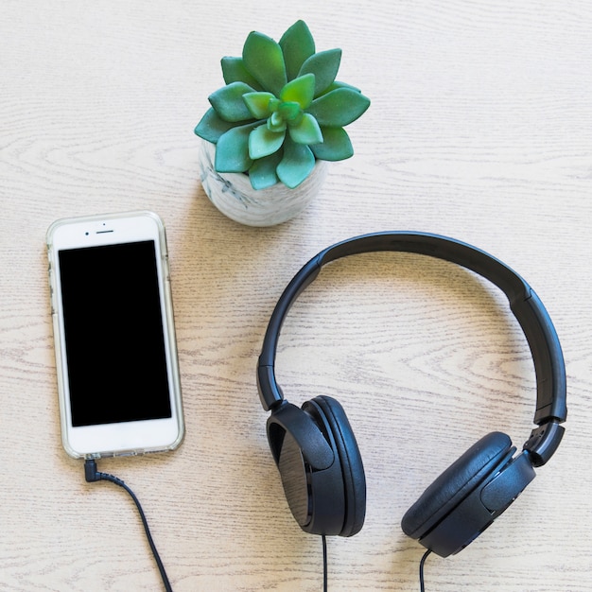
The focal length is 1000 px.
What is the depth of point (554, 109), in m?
0.630
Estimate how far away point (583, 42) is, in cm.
63.5
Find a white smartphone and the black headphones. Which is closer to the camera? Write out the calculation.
White smartphone: pixel (114, 335), depth ~ 60.4 cm
Black headphones: pixel (334, 442), depth ~ 53.3 cm
Compare the depths: 53.3 < 60.4
Answer: black headphones
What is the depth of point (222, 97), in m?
0.519
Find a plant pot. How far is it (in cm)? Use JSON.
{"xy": [255, 200], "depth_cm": 55.8}
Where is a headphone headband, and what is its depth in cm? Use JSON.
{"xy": [473, 263], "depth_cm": 59.9}
